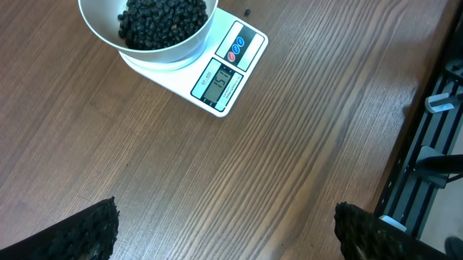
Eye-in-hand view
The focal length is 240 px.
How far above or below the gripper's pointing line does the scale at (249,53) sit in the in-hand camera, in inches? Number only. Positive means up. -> 0.8
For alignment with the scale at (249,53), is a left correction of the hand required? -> No.
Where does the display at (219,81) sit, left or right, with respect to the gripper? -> left
